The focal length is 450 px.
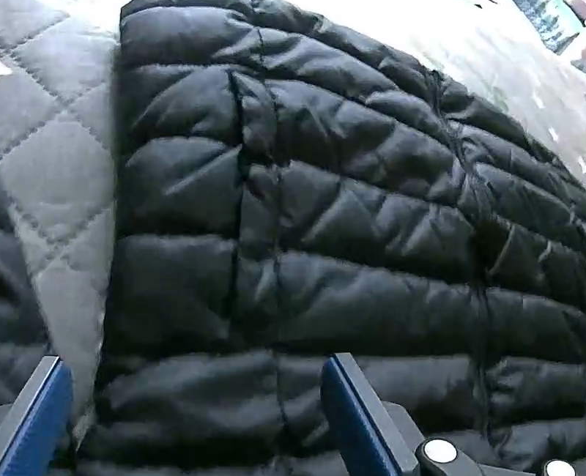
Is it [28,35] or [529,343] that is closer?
[28,35]

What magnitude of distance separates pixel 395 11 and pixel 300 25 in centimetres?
24.9

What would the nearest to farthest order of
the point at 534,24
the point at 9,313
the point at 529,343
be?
the point at 9,313 → the point at 529,343 → the point at 534,24

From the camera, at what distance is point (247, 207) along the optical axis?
19.1cm

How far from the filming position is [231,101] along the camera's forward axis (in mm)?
207

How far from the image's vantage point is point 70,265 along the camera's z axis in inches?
7.55

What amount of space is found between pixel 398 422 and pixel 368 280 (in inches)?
4.67

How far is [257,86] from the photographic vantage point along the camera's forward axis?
8.37 inches

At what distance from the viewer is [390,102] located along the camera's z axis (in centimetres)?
25.9

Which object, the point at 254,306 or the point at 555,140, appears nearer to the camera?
the point at 254,306

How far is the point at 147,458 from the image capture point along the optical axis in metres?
0.145

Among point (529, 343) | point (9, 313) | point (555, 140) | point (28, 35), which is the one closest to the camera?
point (9, 313)

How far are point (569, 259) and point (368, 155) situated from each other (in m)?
0.224

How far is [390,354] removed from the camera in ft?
0.689

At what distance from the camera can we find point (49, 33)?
231 mm

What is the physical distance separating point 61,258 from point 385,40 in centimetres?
34.5

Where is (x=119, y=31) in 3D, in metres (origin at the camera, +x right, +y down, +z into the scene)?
(-0.106, -0.134, 0.252)

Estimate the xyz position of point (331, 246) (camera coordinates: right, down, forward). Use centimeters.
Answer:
(1.7, 0.4, 20.1)

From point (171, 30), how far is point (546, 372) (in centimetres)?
32.4

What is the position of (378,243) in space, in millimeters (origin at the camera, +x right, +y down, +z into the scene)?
(41, 3, 212)

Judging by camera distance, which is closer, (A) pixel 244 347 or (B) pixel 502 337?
(A) pixel 244 347

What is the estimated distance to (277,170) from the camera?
0.660ft

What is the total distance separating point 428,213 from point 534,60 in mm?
554
